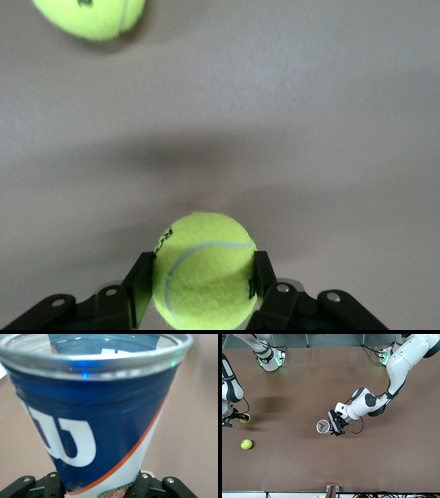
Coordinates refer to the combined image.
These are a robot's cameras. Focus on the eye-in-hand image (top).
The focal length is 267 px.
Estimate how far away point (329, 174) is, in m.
0.208
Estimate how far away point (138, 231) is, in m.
0.215
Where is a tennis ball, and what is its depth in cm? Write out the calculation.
Location: (204, 268)
Edge pixels: (153, 271), (253, 271)
Size in the image = 253 - 153 = 100 px
Physical size ≈ 5.4 cm
Depth = focal length * physical size / size in the image = 267 * 5.4 / 100 = 14.4 cm
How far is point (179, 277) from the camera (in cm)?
13.3
